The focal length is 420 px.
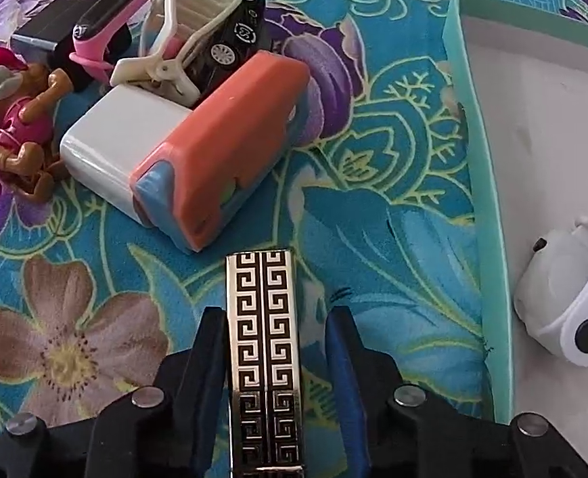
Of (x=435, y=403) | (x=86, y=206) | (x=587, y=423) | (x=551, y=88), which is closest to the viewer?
(x=435, y=403)

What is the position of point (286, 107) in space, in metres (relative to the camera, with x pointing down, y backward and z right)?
(-0.043, -0.133, -0.002)

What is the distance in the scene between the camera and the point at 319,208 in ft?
0.479

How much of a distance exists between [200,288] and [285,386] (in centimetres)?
4.5

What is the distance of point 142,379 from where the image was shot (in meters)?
0.119

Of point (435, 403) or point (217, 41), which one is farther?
point (217, 41)

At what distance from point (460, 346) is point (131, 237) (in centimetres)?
11.8

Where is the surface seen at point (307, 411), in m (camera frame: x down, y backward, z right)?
(0.052, -0.116, 0.004)

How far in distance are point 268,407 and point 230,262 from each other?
0.144ft

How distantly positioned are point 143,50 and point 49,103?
46mm

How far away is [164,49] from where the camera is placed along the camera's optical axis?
0.137m

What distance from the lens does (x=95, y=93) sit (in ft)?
0.556

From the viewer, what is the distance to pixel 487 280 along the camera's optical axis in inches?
4.79

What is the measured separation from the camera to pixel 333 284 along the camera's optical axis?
0.133 metres

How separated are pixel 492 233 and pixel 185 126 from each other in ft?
0.318

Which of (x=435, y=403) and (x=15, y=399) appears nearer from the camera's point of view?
(x=435, y=403)

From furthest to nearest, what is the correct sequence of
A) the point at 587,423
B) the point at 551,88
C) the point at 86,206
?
the point at 551,88
the point at 86,206
the point at 587,423

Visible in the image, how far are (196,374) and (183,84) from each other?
4.15 inches

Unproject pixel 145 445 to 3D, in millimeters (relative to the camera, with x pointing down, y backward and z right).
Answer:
(40, -69, -28)

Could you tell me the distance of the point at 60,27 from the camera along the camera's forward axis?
152 millimetres

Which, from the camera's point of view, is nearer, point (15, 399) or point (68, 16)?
point (15, 399)

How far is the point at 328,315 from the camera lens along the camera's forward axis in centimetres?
11.7

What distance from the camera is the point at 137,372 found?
0.120 m
